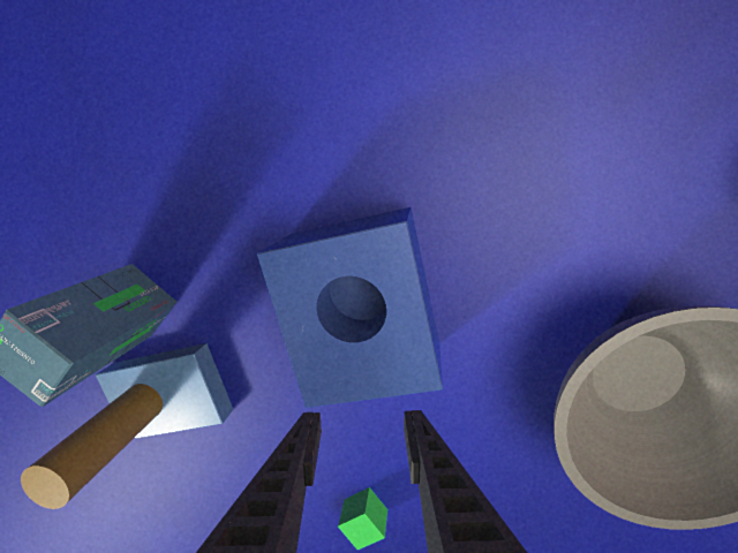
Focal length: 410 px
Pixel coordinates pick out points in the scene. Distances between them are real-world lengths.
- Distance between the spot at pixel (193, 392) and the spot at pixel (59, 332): 7.9 cm
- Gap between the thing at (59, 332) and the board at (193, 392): 1.2 cm
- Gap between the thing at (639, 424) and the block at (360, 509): 11.2 cm
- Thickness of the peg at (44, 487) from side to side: 2.2 cm
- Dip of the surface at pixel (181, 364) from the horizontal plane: 1°
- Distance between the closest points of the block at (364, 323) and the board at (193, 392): 6.6 cm
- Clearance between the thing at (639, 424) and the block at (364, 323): 4.6 cm
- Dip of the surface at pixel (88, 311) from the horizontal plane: 90°
